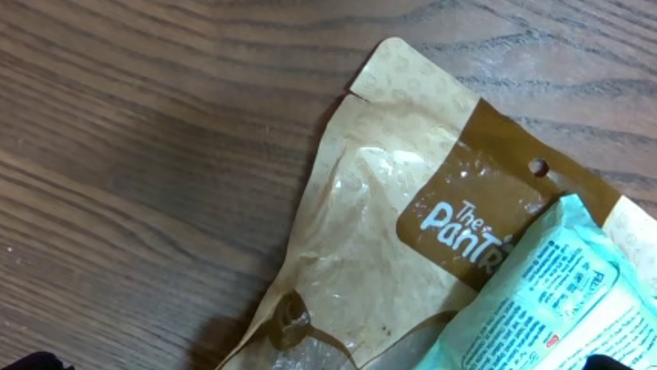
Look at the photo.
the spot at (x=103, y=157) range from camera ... 0.206 m
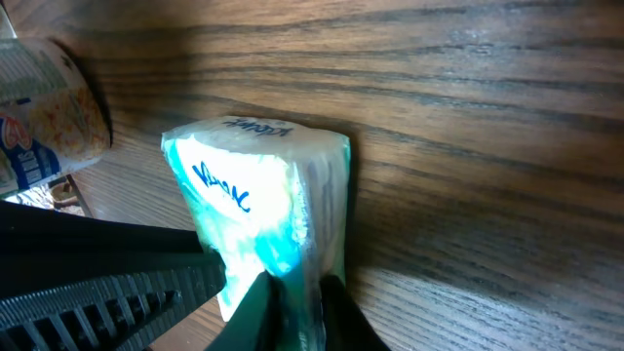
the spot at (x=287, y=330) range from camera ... 0.083 m
